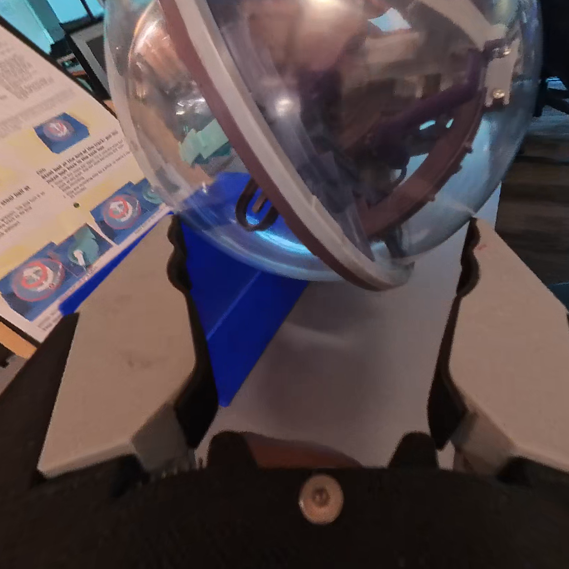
- Seen from the camera, which is farther off, point 113,207 or point 207,94? Answer in JSON.
- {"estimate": "point 113,207"}
- Seen from the camera, which is farther off, point 280,237 or point 212,275? Answer in JSON.
- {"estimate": "point 212,275"}
- Seen from the camera, which is farther off, point 468,454 or point 406,217? Answer in JSON.
- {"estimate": "point 406,217"}
- Tell me if point 123,399 is nearer to the camera than 0.03 m. Answer in JSON.
- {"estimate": false}
- If you stretched a string from point 212,275 straight to point 468,454, how long would it be in metres? A rough figure will do. Answer in JSON.
- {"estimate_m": 0.52}
- I need the actual distance from point 207,94 to point 113,207, not the on-screen one. (Unit: metres) A rough figure will do. Answer in JSON.
- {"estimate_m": 0.51}
- Taking depth into account, what's the distance between point 123,399 and point 280,237 in metres? A rough figure will do. Answer in JSON.
- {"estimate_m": 0.05}
